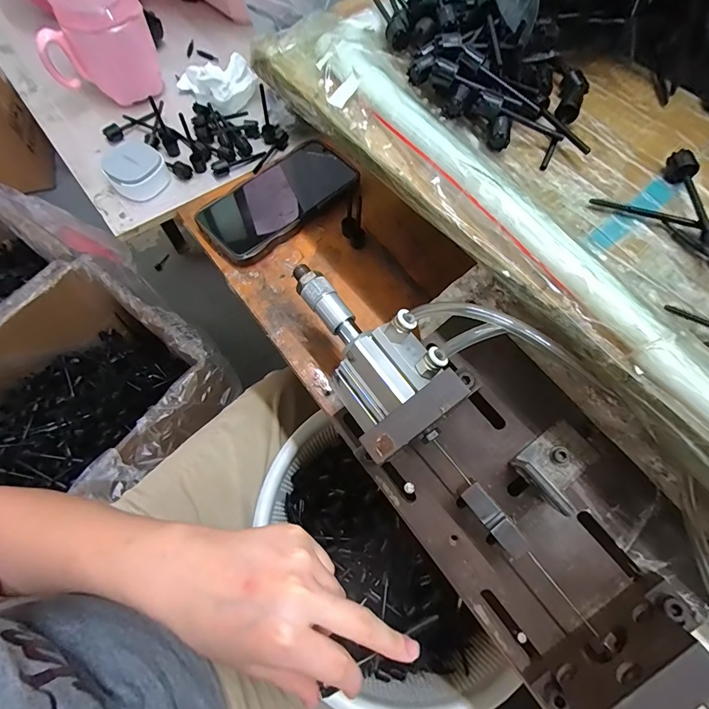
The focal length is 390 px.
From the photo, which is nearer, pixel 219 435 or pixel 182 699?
pixel 182 699

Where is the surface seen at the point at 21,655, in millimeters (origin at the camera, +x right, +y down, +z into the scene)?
(-187, 169, 222)

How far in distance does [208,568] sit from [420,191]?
0.261 m

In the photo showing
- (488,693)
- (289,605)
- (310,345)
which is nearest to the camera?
(289,605)

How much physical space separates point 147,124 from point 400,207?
30.0 centimetres

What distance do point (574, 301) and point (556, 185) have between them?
0.307 feet

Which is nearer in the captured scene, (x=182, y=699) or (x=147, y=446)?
(x=182, y=699)

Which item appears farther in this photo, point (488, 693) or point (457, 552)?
point (488, 693)

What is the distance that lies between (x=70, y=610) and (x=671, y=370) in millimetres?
452

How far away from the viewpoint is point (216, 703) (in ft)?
1.070

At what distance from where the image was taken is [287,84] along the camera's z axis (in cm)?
29.4

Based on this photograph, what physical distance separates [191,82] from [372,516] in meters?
0.556

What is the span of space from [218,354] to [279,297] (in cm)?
31.0

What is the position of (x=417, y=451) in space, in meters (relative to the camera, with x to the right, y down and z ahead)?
(0.048, 0.073, 0.296)

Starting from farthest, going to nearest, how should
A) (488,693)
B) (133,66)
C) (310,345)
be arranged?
(133,66) > (488,693) > (310,345)

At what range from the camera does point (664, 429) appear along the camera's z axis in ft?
0.686

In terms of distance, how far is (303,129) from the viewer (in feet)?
1.466

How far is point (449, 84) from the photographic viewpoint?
25.8 centimetres

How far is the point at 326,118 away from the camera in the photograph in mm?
281

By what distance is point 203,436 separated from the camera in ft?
1.660

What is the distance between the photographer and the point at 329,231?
0.401 m

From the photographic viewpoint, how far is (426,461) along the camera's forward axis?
0.294 metres

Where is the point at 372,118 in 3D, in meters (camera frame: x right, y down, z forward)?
(0.012, -0.162, 0.270)
